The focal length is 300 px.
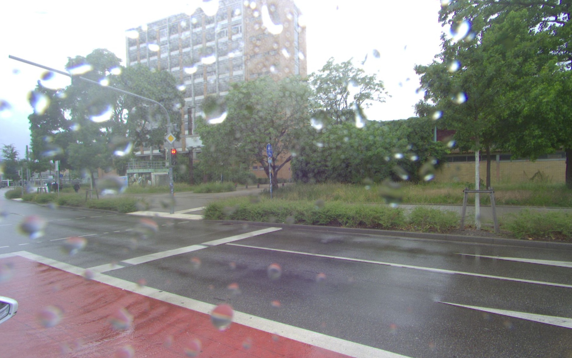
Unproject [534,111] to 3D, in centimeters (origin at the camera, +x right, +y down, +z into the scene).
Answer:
(871, -225, 1065)

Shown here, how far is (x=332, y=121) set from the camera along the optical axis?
62.6ft

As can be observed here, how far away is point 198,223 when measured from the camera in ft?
37.9

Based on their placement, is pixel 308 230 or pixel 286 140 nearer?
pixel 308 230

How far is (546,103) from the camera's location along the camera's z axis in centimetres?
1005

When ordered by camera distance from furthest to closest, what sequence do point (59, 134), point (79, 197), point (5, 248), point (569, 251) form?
point (59, 134)
point (79, 197)
point (5, 248)
point (569, 251)

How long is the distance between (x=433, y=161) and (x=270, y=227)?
1995 cm

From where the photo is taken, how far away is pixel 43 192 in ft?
91.4

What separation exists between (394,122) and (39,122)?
164ft

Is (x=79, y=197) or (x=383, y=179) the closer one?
(x=79, y=197)

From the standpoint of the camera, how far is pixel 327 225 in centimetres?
987

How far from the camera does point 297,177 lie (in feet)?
103

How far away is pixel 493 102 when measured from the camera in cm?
769

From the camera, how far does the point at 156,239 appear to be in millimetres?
8219

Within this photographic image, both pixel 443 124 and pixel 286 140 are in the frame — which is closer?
pixel 443 124

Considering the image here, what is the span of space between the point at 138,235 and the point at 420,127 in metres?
23.7

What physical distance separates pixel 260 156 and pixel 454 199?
462 inches

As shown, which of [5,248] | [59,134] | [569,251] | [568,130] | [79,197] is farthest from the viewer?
[59,134]

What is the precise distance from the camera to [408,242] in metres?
7.56

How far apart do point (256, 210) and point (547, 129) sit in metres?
11.1

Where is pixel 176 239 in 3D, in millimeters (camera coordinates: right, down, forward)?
(-3000, 1596, 8211)

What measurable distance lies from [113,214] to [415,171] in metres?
22.4

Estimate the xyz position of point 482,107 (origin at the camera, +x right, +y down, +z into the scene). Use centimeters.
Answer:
(519, -181, 800)
